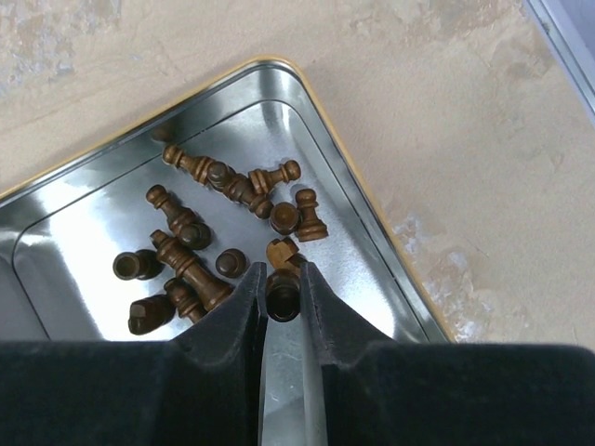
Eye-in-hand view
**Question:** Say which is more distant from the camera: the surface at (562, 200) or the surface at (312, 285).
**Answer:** surface at (562, 200)

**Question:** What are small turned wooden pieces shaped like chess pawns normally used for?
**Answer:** Playing a board game

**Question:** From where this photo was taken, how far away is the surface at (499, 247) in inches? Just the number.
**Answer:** 9.1

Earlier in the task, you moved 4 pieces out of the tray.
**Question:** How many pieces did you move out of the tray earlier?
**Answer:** You moved 4 pieces out of the tray earlier.

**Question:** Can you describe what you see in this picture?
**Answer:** A dark two-fingered gripper is over a shiny metal tray holding a scatter of small brown turned pieces that look like chess pieces, on a mottled beige surface.

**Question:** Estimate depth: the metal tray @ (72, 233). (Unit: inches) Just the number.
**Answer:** 8.7

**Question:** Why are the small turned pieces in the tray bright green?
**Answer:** They aren't green; the small turned pieces are brown.

